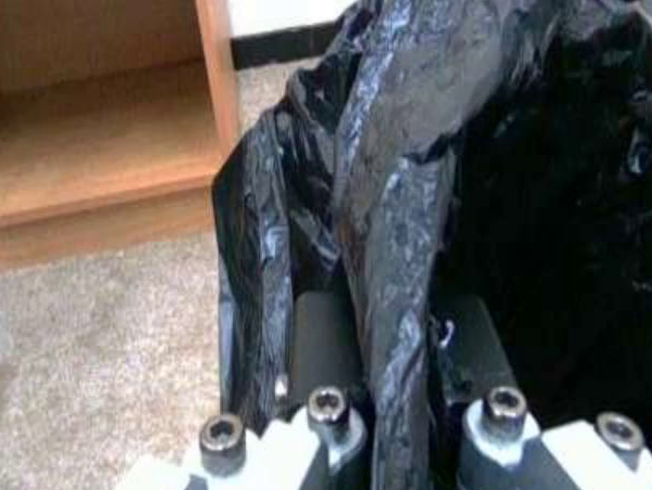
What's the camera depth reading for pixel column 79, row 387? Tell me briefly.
0.568 metres, roughly.

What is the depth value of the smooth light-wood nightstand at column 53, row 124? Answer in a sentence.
It's 0.787 metres away.

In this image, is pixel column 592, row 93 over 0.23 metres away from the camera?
No

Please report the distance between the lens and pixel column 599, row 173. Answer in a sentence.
I'd estimate 0.170 metres.

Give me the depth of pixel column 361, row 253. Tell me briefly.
Approximately 0.102 metres.

